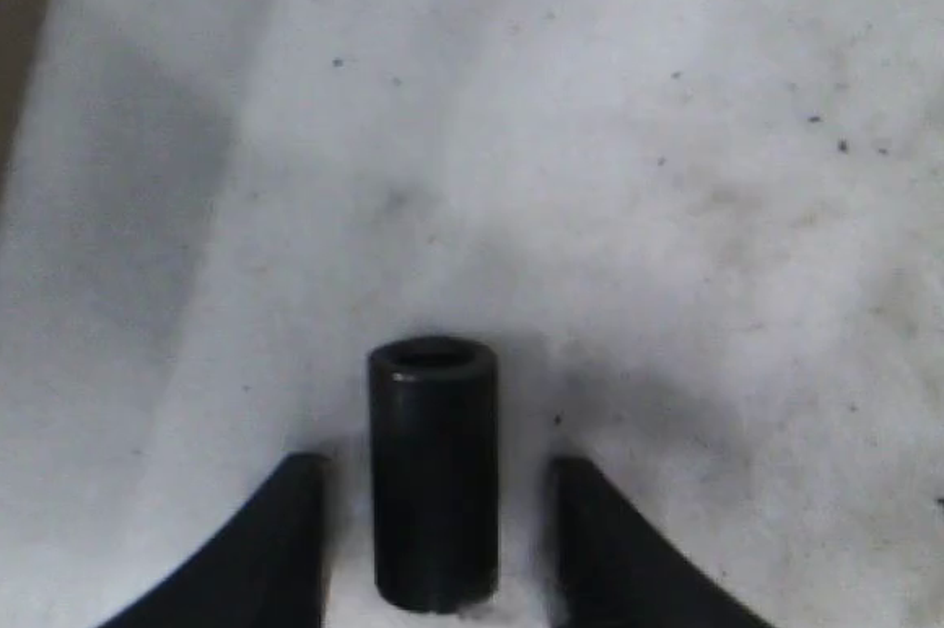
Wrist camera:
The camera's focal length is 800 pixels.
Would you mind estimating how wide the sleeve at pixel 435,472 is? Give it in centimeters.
1.8 centimeters
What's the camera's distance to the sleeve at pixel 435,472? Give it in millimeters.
107 millimeters
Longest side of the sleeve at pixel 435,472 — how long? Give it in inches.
1.5 inches
